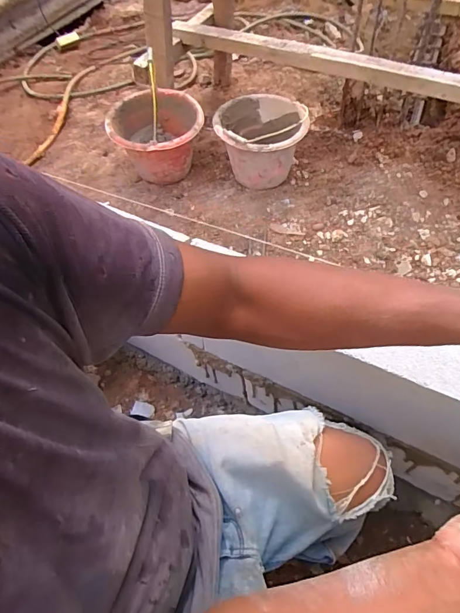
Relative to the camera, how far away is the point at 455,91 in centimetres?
116.7

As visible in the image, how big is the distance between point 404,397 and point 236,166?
0.974 m

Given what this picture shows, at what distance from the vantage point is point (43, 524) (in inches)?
9.21

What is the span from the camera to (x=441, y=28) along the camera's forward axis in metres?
2.038

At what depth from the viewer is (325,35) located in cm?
227.9

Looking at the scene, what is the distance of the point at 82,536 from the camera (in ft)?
0.866

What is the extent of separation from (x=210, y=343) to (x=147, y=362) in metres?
0.293

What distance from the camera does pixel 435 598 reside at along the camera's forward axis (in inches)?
11.60

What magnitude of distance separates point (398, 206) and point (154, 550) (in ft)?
4.093

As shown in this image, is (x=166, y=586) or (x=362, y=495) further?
(x=362, y=495)

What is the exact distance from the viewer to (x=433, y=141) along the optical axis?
1453mm

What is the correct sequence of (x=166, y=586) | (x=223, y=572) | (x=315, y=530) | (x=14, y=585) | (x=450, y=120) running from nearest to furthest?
(x=14, y=585) → (x=166, y=586) → (x=223, y=572) → (x=315, y=530) → (x=450, y=120)

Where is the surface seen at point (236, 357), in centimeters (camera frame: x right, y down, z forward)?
(1.3, 9.9, 79.9)

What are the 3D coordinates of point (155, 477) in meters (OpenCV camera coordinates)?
(-0.068, 0.158, 0.383)

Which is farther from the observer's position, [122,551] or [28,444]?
[122,551]

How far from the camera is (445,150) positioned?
1438 mm

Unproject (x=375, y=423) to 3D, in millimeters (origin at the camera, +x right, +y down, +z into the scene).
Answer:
(248, 200, 707)

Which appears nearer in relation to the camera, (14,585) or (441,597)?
(14,585)

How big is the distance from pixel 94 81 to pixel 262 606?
2.349 m

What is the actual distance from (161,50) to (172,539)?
147.0cm

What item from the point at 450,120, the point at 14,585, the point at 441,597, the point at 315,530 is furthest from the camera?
the point at 450,120

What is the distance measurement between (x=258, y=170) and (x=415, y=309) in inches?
44.82

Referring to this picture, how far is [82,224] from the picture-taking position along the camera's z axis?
0.252 m
